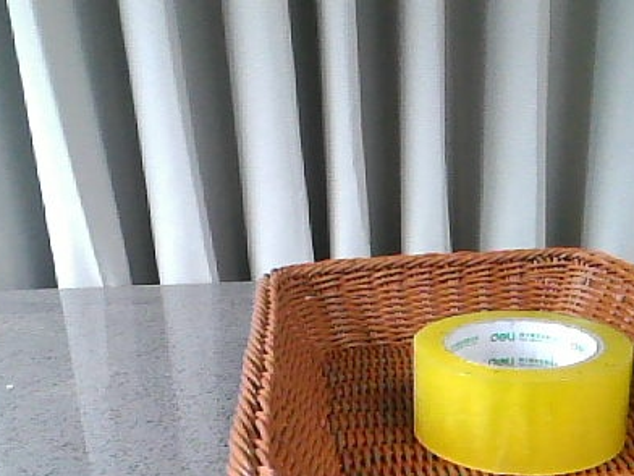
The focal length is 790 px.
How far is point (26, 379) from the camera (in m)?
0.53
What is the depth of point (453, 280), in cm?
55.5
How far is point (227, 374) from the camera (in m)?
0.53
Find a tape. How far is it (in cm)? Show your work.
Position in the image: (521, 389)
Endpoints: (414, 393), (628, 393)
Span in the image = 628 - 414 = 214 px
True span ≈ 10.4 cm
Distance = focal length × true span / span in the image = 790 × 10.4 / 214 = 38.4 cm
